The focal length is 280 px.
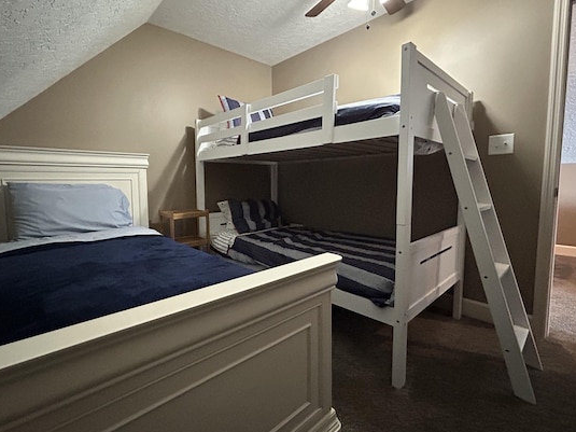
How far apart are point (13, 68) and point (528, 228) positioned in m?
2.72

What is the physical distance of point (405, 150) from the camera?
1.21m

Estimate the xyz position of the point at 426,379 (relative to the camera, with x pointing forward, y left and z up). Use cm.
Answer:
(136, -63, -75)

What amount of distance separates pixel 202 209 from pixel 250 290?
2032 millimetres

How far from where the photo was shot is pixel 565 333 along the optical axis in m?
1.79

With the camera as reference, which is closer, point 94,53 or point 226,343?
point 226,343

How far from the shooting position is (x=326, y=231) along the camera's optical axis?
253 centimetres

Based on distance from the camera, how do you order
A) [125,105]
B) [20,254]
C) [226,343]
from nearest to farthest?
1. [226,343]
2. [20,254]
3. [125,105]

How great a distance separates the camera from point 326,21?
7.59 feet

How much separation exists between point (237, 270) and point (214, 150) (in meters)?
1.51

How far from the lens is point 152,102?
230cm

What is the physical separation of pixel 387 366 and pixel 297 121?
4.57ft

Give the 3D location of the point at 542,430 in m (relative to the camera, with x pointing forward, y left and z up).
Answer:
(1.11, -0.91, -0.77)

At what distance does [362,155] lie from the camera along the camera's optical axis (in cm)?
234

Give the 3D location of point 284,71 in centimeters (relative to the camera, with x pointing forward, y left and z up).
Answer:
(300, 5, 158)

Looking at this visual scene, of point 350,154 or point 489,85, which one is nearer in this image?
point 489,85

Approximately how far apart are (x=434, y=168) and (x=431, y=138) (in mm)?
742

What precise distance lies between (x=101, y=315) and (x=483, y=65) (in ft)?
7.86

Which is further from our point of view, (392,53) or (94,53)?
(392,53)

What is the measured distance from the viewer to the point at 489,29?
70.8 inches

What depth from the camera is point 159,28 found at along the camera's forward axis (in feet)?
7.49

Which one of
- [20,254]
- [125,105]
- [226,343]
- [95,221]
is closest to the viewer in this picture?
[226,343]

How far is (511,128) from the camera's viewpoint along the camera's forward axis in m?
1.77
